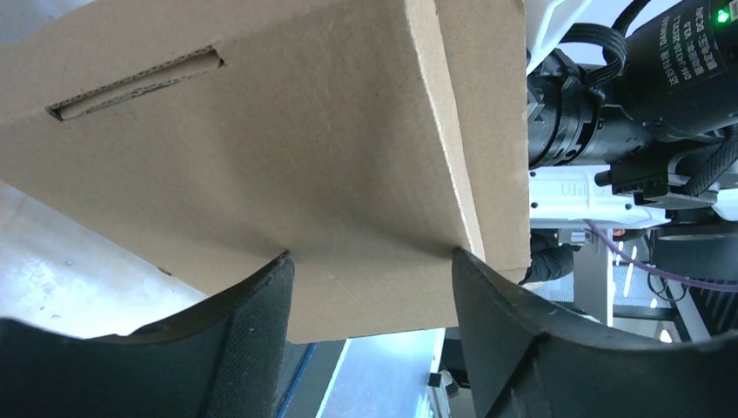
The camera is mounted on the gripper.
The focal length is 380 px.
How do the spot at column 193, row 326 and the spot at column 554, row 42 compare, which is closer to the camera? the spot at column 193, row 326
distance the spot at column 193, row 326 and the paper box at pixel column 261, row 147 5.0 cm
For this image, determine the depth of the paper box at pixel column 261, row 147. 10.4 cm
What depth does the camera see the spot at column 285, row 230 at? 13.7 cm
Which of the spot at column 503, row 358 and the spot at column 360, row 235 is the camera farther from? the spot at column 360, row 235
